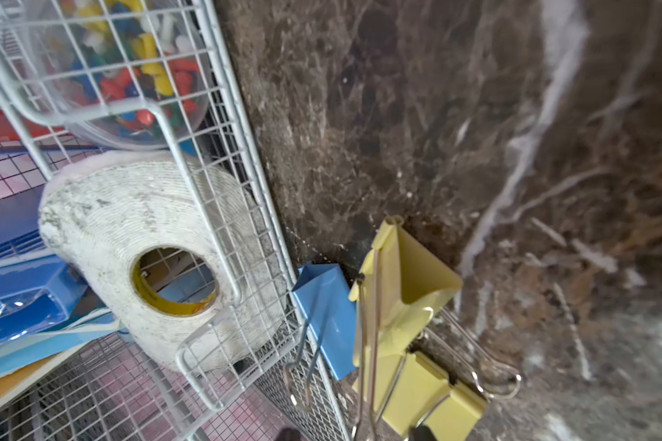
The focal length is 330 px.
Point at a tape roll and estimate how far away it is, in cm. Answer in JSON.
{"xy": [116, 203], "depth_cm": 14.3}
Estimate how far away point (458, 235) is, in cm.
10.2
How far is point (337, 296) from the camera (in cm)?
15.2
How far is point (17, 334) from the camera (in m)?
0.154
